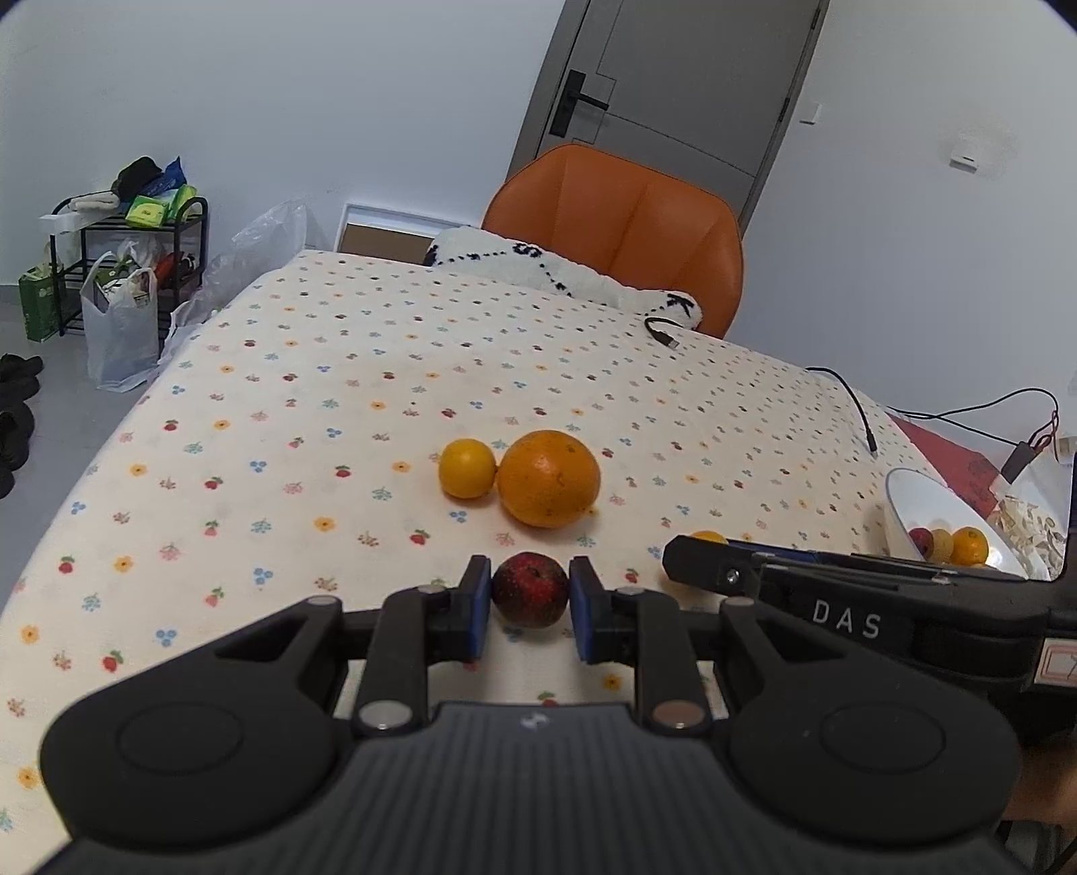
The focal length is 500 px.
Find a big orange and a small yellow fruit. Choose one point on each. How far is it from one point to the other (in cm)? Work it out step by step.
Big orange: at (547, 475), depth ≈ 19.5 cm
Small yellow fruit: at (465, 466), depth ≈ 20.4 cm
Gap across the image ≈ 3.3 cm
Depth gap = 20.4 - 19.5 = 0.9 cm
Straight-line distance = √(gap across the image² + depth gap²) = √(3.3² + 0.9²) = 3.4 cm
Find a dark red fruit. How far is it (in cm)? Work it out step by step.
Location: (529, 587)
Opposite edges: (530, 552), (530, 627)
Size in pixels = 627 - 552 = 75 px
Real size ≈ 2.3 cm
Depth = focal length · real size / size in pixels = 500 · 2.3 / 75 = 15.3 cm
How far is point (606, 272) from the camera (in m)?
0.908
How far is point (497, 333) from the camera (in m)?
0.364
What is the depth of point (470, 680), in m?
0.148
